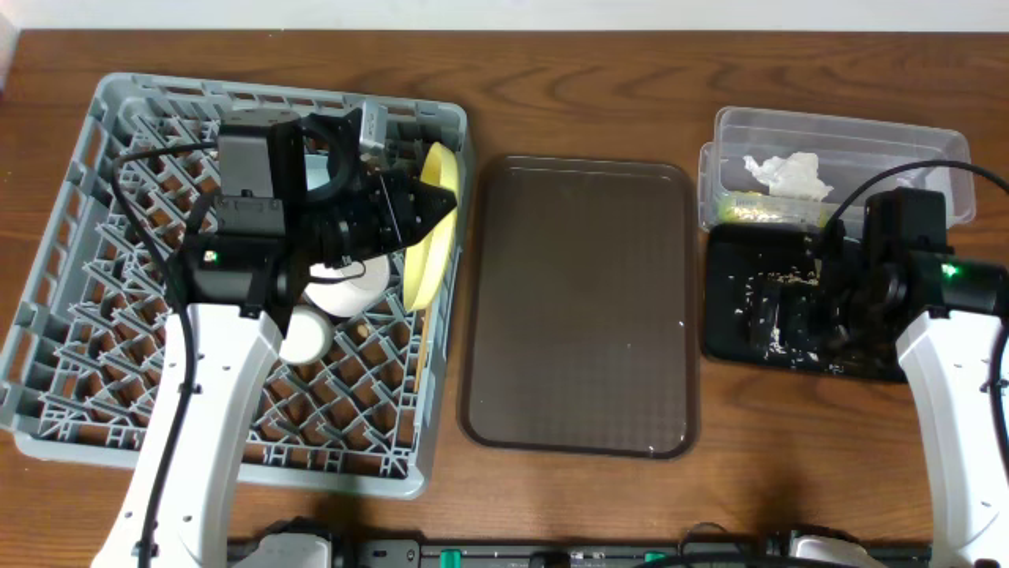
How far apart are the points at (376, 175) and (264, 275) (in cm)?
14.7
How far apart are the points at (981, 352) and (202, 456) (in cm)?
50.2
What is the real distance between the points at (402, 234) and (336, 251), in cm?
5.7
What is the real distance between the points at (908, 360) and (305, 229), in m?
0.461
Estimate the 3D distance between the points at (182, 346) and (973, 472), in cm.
49.7
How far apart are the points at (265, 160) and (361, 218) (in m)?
0.108
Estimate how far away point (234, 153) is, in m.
0.511
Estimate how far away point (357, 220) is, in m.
0.599
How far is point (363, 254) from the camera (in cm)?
65.0
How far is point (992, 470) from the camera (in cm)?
43.2
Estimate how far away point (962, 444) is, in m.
0.446
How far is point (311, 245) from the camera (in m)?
0.577
